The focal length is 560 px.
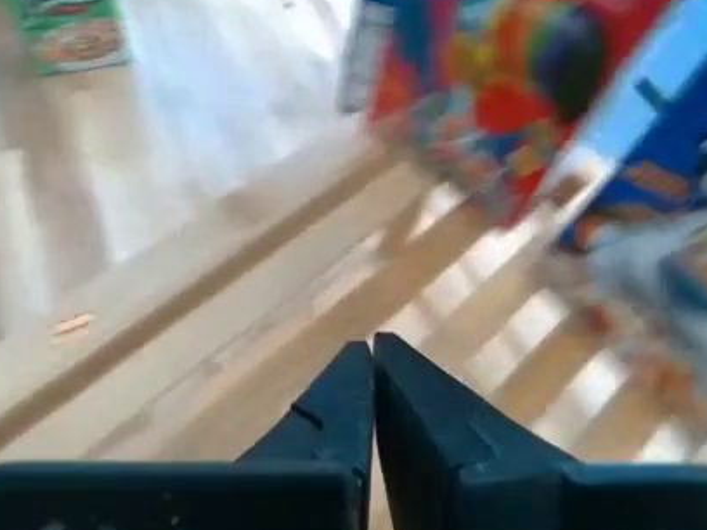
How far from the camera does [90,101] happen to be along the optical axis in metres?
0.427

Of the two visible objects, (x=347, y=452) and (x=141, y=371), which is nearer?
(x=347, y=452)

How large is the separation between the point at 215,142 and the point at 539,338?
1.017 ft

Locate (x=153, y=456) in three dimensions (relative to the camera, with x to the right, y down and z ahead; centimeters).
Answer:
(-5.7, 5.4, 15.6)

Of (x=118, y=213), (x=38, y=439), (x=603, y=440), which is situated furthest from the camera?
(x=118, y=213)

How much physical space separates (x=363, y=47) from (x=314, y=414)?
1.232 feet

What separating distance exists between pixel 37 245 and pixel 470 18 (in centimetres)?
31.9

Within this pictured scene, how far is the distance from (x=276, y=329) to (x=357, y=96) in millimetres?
306

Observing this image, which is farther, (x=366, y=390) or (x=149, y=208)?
(x=149, y=208)

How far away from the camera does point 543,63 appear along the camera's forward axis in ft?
0.503

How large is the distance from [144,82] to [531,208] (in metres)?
0.366

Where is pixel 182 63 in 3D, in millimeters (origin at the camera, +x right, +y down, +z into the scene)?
(-144, -170, 461)

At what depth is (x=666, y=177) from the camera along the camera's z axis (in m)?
0.141

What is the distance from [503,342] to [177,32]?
420 millimetres

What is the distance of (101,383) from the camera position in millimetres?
164

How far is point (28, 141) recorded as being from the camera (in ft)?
1.309

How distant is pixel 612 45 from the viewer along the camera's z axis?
138 millimetres

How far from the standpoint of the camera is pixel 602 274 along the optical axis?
6.71 inches

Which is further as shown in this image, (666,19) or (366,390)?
(666,19)

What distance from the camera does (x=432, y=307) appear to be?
19.3cm

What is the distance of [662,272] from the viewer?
0.155 metres

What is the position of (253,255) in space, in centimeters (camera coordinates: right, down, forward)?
(-3.5, -0.3, 19.3)

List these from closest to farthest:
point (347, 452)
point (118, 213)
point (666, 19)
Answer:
point (347, 452), point (666, 19), point (118, 213)
